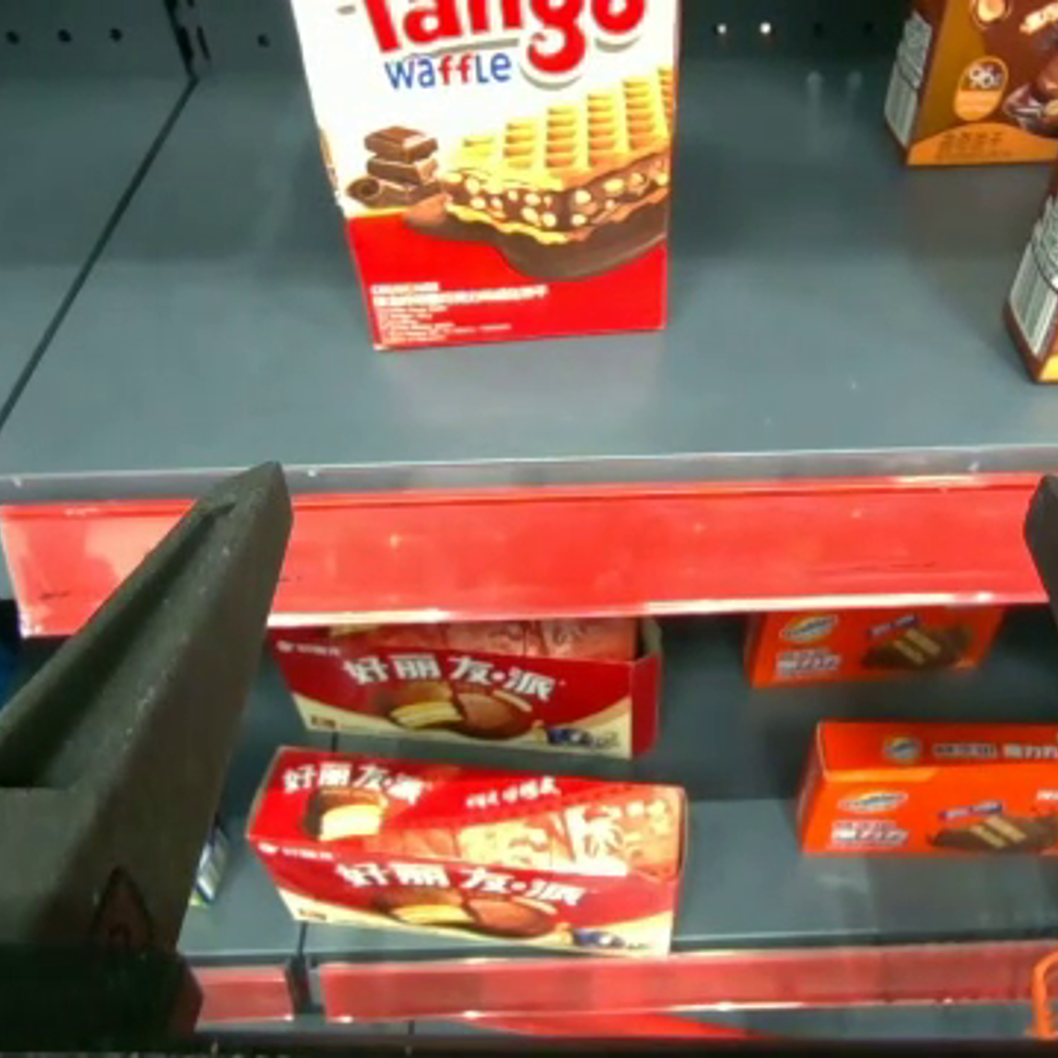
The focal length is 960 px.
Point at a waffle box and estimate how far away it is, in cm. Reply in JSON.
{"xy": [506, 856], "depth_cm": 50.0}
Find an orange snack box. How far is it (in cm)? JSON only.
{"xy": [918, 789], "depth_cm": 55.9}
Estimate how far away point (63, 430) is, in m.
0.285
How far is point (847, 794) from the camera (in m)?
0.564
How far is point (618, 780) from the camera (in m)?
0.645
